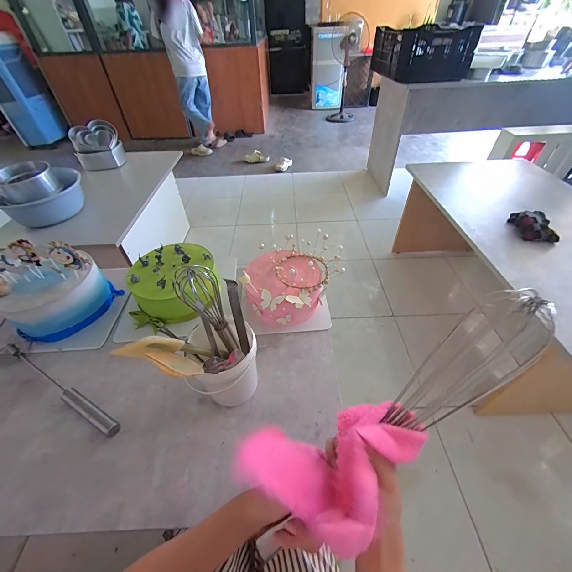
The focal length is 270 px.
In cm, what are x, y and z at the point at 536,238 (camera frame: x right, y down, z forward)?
(73.2, -13.9, 79.0)

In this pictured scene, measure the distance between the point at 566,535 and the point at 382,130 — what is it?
2.097 meters

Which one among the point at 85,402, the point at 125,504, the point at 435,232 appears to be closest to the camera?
the point at 125,504

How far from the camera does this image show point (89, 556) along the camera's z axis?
72.2 centimetres

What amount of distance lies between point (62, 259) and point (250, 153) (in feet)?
7.733

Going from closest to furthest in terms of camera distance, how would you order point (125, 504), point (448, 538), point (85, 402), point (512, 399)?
1. point (125, 504)
2. point (85, 402)
3. point (448, 538)
4. point (512, 399)

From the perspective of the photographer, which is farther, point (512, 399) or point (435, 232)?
point (435, 232)

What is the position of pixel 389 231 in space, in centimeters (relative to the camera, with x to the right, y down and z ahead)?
(62.5, -32.8, 163.1)

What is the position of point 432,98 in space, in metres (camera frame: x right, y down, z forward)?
(0.902, -1.158, 1.670)

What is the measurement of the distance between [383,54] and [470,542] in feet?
7.980

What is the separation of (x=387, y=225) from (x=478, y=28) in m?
1.085

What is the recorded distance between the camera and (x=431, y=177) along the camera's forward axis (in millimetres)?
1138

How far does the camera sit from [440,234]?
4.356ft

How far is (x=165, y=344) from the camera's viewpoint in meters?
0.339

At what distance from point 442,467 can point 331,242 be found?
3.921ft

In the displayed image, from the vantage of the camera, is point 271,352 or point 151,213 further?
point 151,213

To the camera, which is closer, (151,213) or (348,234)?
(151,213)

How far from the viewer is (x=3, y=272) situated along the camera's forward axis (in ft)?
1.901

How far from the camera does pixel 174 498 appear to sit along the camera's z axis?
1.328 ft

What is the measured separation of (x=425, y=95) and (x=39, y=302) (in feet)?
6.894

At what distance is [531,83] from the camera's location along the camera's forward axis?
1.657m

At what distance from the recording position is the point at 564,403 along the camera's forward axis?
864 millimetres

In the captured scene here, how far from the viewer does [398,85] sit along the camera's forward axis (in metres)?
1.574
